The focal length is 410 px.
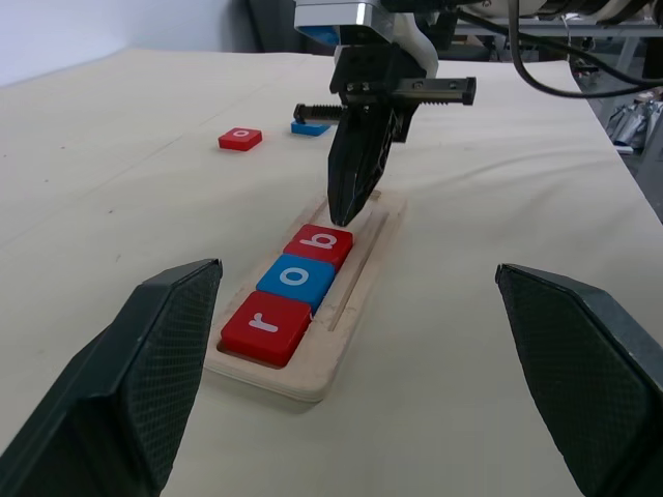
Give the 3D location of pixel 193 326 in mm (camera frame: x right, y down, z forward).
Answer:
(-28, 15, 83)

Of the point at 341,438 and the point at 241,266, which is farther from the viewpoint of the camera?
the point at 241,266

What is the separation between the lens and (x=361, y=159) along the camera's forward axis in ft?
0.772

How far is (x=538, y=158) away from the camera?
348 millimetres

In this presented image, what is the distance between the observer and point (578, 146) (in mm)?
369

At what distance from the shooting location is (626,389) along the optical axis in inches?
2.39

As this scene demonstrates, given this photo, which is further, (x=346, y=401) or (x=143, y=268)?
(x=143, y=268)

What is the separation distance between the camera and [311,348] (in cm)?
17.7

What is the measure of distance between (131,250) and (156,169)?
12.5cm

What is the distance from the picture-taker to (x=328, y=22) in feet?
0.681

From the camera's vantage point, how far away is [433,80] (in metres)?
0.229

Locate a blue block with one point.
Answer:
[308, 127]

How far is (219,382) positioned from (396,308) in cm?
9.2

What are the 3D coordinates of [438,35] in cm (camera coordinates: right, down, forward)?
(6.8, -13.7, 25.8)

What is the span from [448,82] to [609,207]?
155mm

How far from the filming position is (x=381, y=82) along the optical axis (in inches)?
8.94

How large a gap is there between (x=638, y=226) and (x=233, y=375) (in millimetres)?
265

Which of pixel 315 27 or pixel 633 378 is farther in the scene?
pixel 315 27
